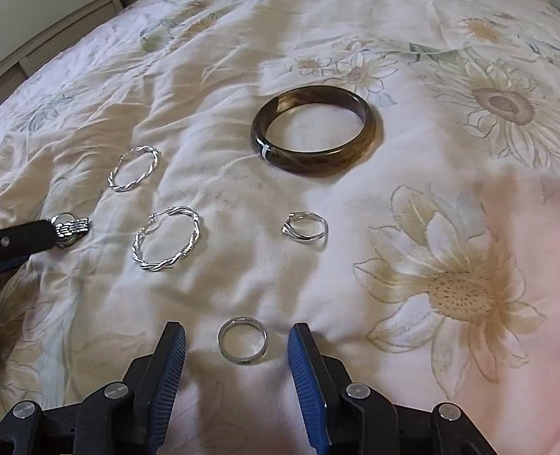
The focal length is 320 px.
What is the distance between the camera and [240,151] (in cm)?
18.0

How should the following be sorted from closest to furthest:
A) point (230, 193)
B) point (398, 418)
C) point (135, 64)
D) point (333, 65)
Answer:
point (398, 418) → point (230, 193) → point (333, 65) → point (135, 64)

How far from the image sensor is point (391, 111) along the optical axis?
17.2 cm

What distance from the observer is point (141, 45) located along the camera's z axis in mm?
356

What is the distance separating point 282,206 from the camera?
156 mm

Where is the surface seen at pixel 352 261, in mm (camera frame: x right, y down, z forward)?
(30, 14, 128)

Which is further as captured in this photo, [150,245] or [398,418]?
[150,245]

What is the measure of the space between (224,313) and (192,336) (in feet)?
0.054

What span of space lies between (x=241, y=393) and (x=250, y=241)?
0.069 metres

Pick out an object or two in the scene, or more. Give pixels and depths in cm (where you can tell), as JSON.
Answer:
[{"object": "plain ring", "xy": [241, 340]}, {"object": "floral bedspread", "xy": [280, 30], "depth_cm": 29.0}]

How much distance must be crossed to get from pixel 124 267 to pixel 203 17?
1.428 ft

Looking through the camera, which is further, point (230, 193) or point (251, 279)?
point (230, 193)

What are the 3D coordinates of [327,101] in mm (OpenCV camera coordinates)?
(33, -84, 197)

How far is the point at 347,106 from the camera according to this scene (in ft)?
0.623

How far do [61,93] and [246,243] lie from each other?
13.40 inches

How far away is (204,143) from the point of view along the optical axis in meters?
0.189

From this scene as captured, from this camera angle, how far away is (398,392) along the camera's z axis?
0.094m

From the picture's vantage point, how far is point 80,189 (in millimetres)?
182
